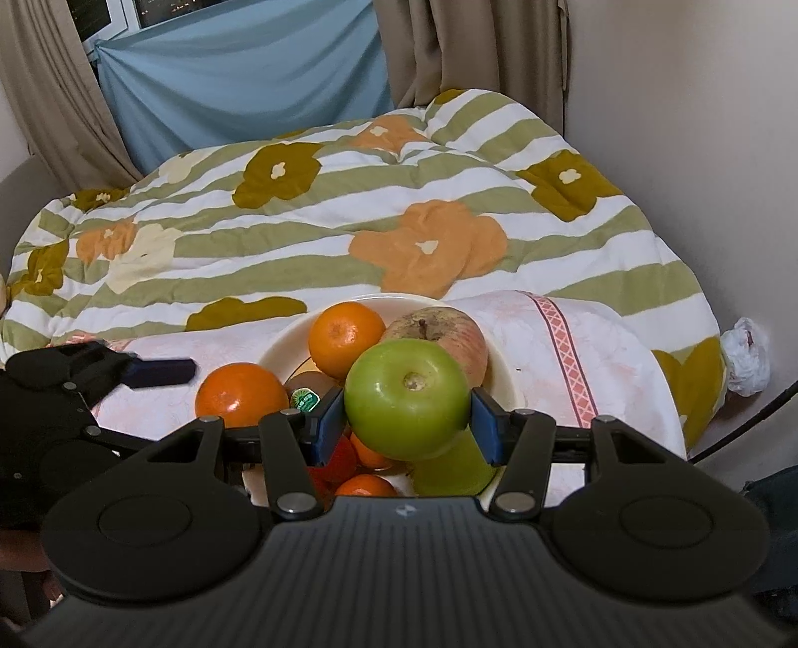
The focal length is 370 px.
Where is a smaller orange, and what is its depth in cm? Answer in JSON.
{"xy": [347, 329], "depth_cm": 25.7}
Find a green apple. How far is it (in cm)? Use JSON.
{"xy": [405, 392], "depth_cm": 12.2}
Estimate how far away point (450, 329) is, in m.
0.220
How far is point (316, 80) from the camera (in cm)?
117.8
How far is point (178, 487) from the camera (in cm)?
5.4
